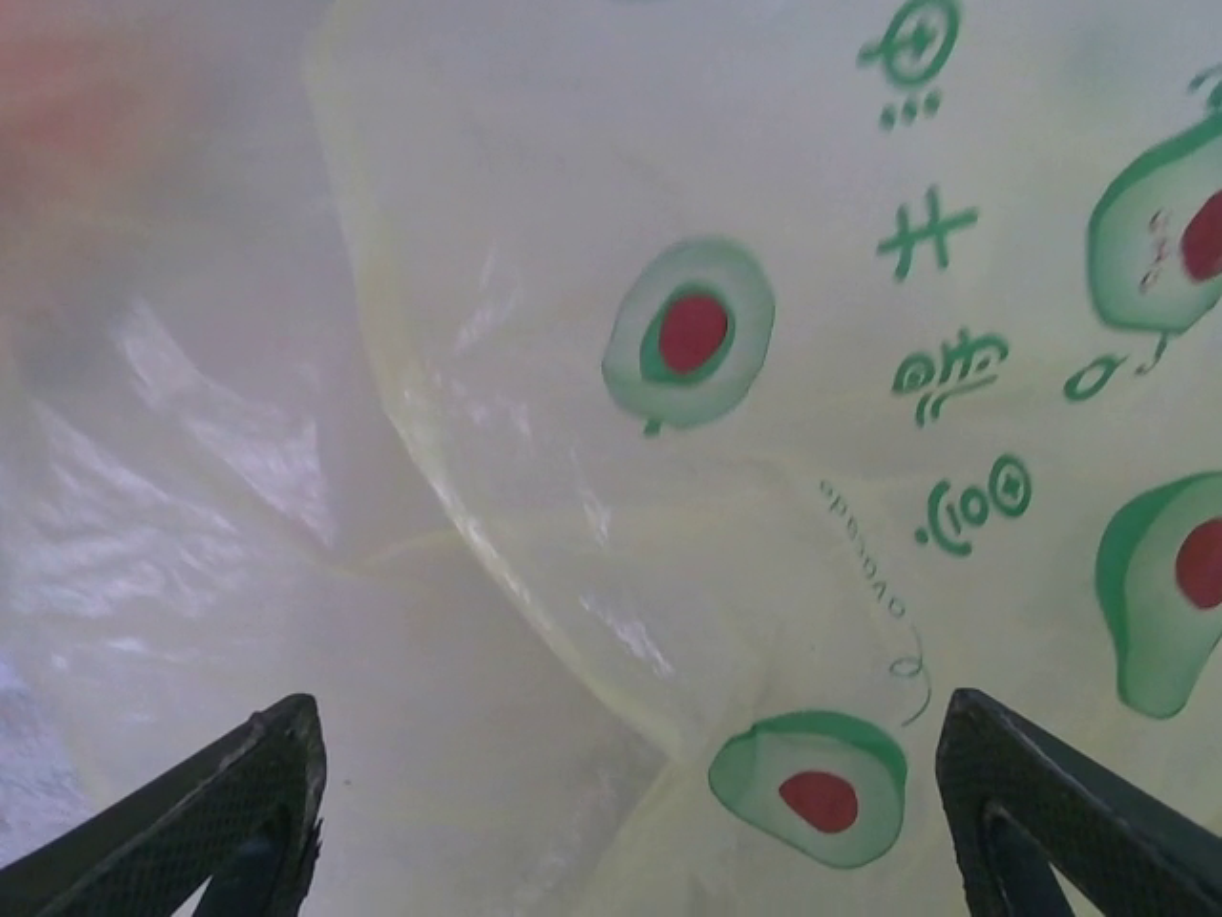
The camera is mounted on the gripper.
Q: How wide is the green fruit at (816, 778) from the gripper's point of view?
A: 4.3 centimeters
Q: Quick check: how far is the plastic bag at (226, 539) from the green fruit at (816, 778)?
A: 15.8 centimeters
